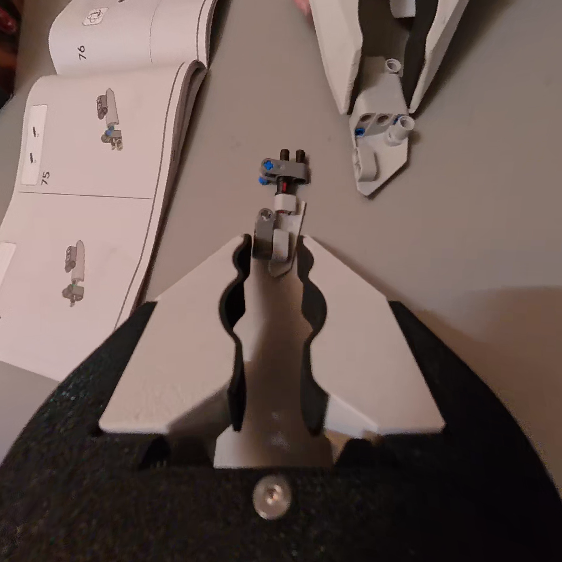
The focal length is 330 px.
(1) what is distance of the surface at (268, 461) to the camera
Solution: about 0.136 meters
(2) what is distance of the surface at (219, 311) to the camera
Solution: about 0.092 meters
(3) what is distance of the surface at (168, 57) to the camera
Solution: about 0.202 meters
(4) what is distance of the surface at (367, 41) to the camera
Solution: about 0.171 meters
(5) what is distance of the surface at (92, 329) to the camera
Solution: about 0.173 meters
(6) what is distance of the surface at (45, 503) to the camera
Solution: about 0.053 meters
